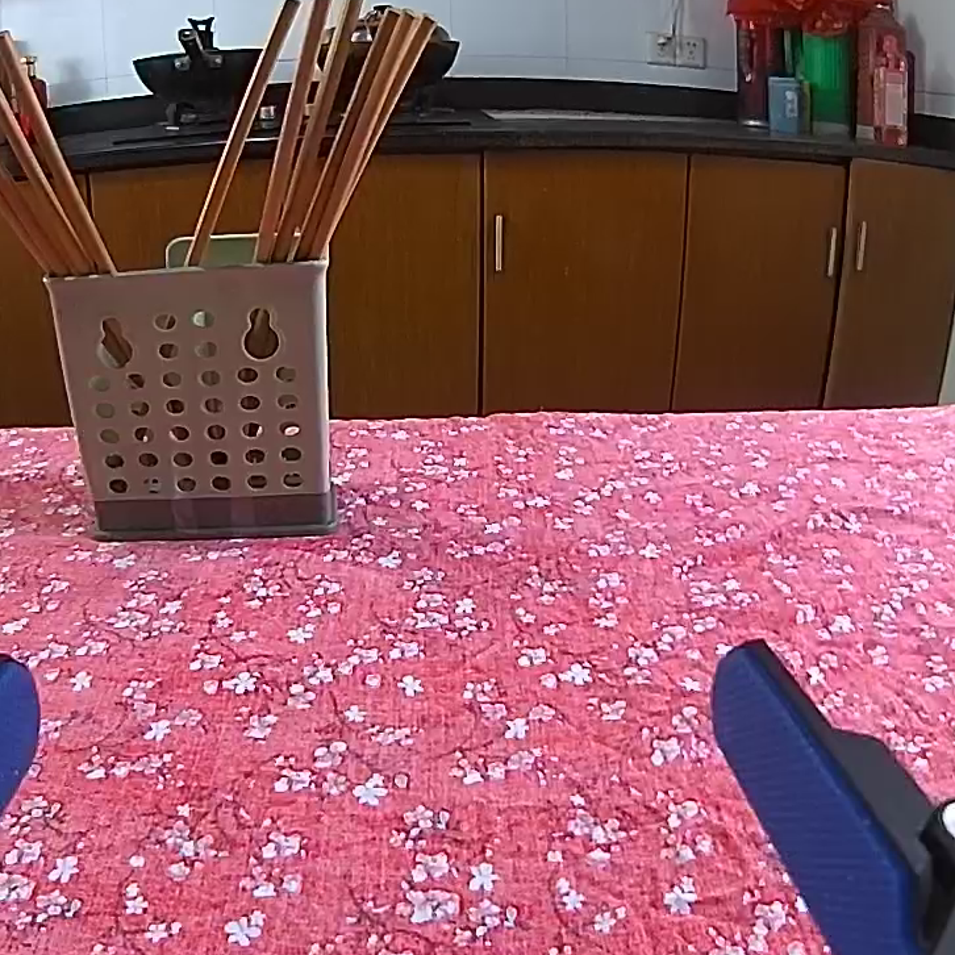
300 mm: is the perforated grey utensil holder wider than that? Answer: no
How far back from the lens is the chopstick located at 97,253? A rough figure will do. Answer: approx. 349 mm
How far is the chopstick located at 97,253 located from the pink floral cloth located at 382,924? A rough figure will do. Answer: approx. 295 mm
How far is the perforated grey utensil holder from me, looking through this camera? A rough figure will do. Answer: approx. 379 mm
